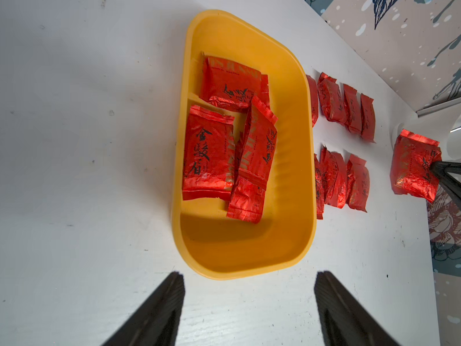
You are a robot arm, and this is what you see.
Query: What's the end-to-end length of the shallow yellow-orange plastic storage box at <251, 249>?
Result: Approx. 0.246 m.
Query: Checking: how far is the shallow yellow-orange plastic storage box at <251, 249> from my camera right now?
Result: Approx. 0.226 m.
